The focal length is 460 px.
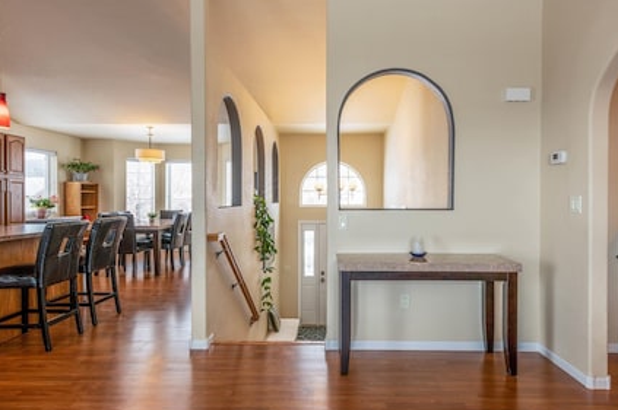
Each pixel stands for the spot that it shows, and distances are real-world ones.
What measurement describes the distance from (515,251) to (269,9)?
3.14 m

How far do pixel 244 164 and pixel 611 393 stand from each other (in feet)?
14.5

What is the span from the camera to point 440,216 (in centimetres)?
347

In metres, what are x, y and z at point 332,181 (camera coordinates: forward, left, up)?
(3.49, -0.19, 0.18)

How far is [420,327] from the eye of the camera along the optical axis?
3.52 metres

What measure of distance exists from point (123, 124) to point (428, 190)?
5.95 meters

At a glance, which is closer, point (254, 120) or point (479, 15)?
point (479, 15)

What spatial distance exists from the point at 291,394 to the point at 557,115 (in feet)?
8.47

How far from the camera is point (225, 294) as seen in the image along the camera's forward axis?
4.62 meters

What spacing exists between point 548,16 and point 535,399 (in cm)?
264

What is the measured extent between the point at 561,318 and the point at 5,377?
3.75 metres

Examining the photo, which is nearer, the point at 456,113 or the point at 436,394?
the point at 436,394

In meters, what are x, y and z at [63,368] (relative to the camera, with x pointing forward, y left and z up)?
(3.37, 1.66, -1.11)

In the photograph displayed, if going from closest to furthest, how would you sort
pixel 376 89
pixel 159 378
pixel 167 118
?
1. pixel 159 378
2. pixel 376 89
3. pixel 167 118

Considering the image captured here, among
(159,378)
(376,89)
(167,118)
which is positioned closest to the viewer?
(159,378)

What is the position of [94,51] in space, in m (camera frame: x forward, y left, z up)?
(5.78, 2.62, 1.90)

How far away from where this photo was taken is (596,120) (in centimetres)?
264

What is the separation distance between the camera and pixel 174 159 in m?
11.0

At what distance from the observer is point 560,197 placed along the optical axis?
3.08 m

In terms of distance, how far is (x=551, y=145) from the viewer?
3.18m

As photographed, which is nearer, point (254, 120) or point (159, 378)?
point (159, 378)

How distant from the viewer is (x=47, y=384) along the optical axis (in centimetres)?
310

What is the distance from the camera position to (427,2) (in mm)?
3357
